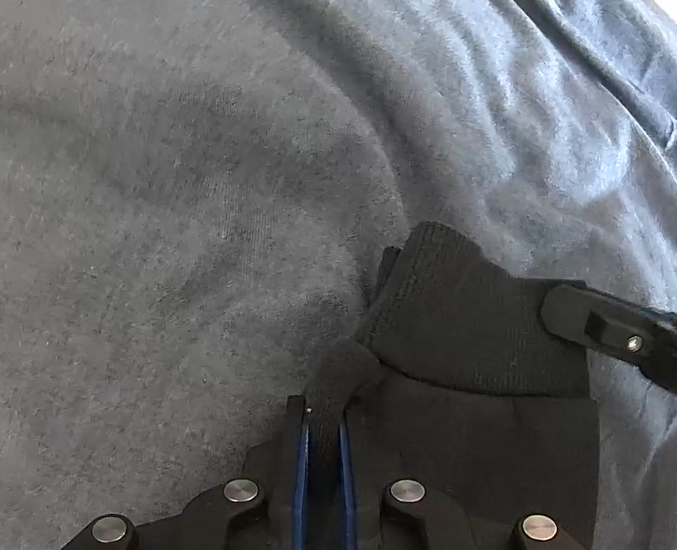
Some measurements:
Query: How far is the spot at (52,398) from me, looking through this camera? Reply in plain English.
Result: The depth at the spot at (52,398) is 10.9 cm.
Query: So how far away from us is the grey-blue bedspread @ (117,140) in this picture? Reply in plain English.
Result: The distance between the lens and the grey-blue bedspread @ (117,140) is 13.2 cm.
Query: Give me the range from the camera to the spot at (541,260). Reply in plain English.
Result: The depth of the spot at (541,260) is 17.4 cm.
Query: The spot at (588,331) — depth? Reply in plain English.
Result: The camera's distance to the spot at (588,331) comes out to 12.8 cm.
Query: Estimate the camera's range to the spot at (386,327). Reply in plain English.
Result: In this image, the depth of the spot at (386,327) is roughly 12.4 cm.
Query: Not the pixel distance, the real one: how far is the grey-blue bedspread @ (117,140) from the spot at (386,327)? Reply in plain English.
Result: Straight-line distance, the grey-blue bedspread @ (117,140) to the spot at (386,327): 11.1 cm.
